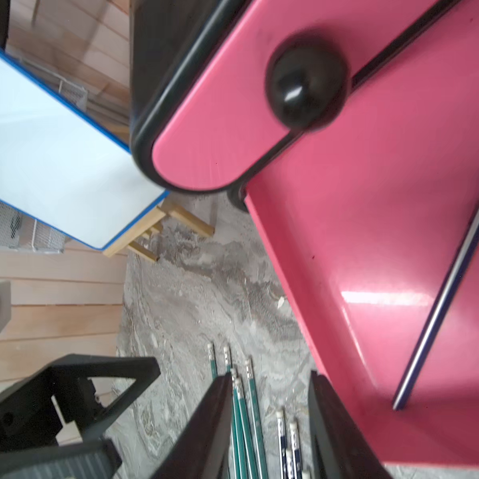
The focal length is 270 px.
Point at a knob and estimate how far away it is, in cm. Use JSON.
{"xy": [307, 70], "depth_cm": 8.7}
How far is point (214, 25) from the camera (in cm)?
9.3
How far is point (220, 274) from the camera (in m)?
0.38
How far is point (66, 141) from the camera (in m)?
0.29
